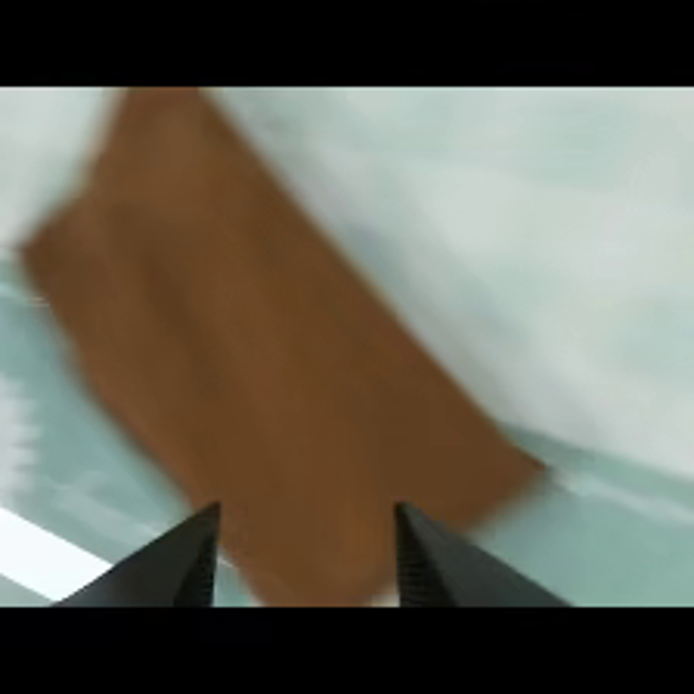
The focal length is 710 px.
Prompt: From the camera's point of view, is pixel (230, 119) or pixel (199, 522) farther away?
Response: pixel (230, 119)

Prompt: What's the distance from my viewpoint to pixel (32, 171)? No need to be exact. Don't use digits.
Response: fifty-one centimetres

Prompt: If you stretched a string from pixel (32, 171) straight to pixel (199, 522), how long would it be? No need to be exact. Don't use digits.
Response: forty-one centimetres

